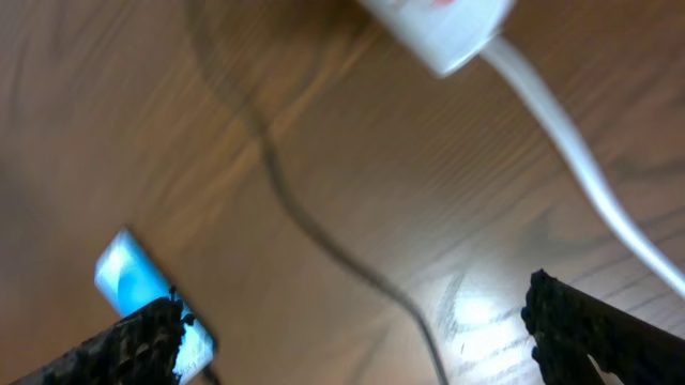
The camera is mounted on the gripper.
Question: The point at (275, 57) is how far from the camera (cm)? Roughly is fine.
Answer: It's 30cm away.

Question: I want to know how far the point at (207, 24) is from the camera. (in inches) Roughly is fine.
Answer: I'd estimate 12in.

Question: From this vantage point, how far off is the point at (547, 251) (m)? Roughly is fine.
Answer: Around 0.26m.

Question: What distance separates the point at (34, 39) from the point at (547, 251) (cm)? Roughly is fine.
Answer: That's roughly 54cm.

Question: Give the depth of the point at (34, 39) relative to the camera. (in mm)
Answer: It's about 373mm away.

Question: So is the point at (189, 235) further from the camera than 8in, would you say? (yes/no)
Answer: yes

